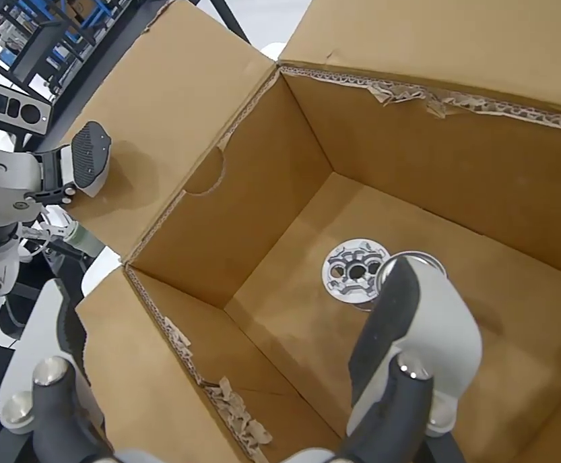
depth of the point at (404, 85)
Answer:
About 8.7 inches from the camera.
From the camera, how far is the point at (258, 251)?
Answer:
15.4 inches from the camera.
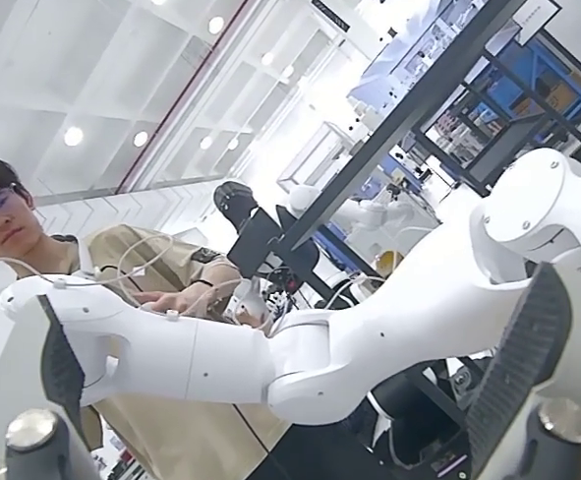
depth of the point at (324, 463)
Answer:
About 36.0 inches from the camera.
From the camera, how far is the point at (122, 417)?
Answer:
37.8 inches from the camera.
